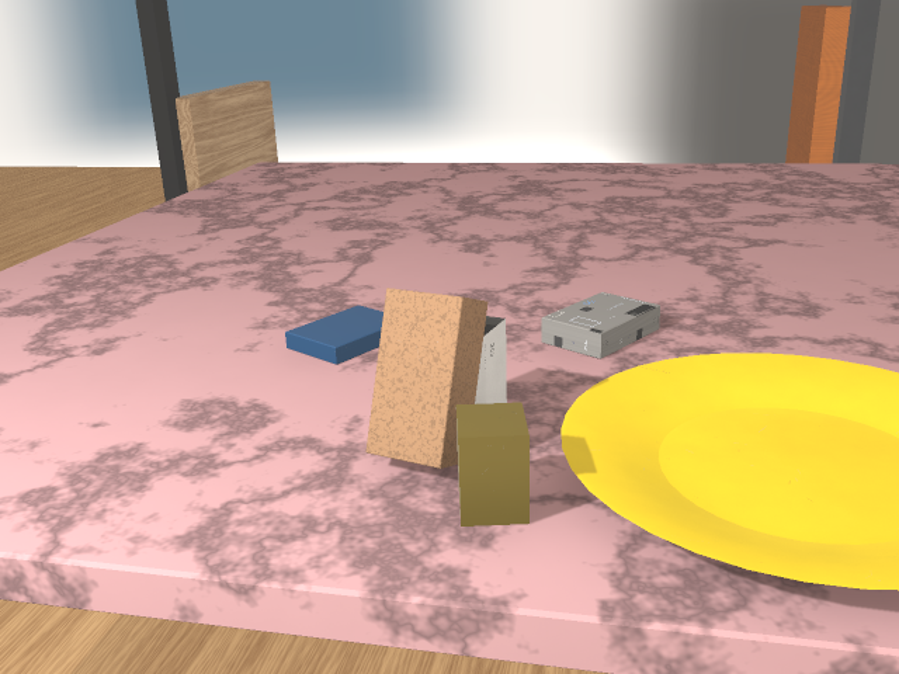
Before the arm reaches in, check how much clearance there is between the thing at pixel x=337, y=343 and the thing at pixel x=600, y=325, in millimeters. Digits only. 107
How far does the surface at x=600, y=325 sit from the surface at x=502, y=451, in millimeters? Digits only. 249
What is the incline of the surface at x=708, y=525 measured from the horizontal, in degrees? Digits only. 17
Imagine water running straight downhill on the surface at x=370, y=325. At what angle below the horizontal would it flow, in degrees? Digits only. 1
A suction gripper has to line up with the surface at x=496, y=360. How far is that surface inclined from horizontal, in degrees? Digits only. 90
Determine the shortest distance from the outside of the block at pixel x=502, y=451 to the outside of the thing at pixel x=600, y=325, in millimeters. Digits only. 191
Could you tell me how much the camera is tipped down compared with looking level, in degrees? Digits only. 21
